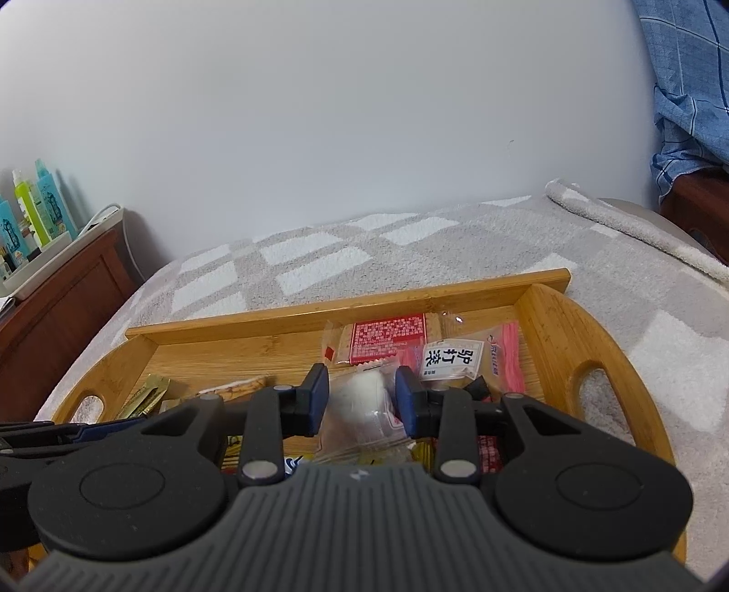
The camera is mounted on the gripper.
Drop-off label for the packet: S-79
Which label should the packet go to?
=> S-79
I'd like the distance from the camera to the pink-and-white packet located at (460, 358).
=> 15.7 cm
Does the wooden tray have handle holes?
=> Yes, there are handle holes in its ends.
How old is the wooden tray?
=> Can't tell from the photo.
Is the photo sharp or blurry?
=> The photo is mostly sharp.
